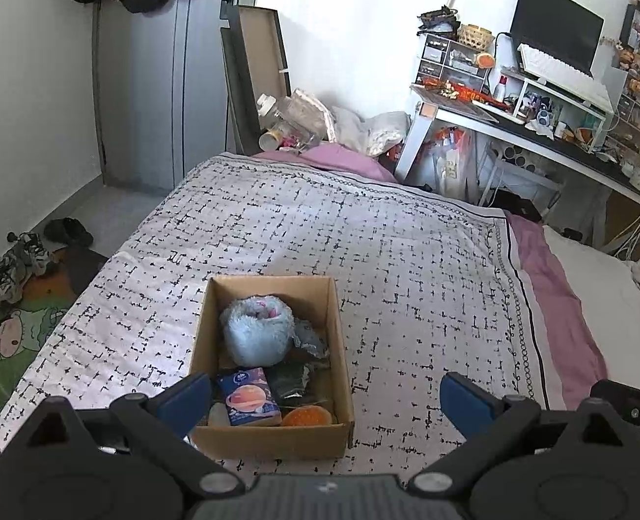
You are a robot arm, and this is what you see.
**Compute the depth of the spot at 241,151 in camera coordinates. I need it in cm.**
Looks like 99.2 cm.

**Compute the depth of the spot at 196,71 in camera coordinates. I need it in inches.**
Maybe 49.4 in.

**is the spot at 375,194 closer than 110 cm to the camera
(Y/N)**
Y

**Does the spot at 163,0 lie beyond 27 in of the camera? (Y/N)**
Y

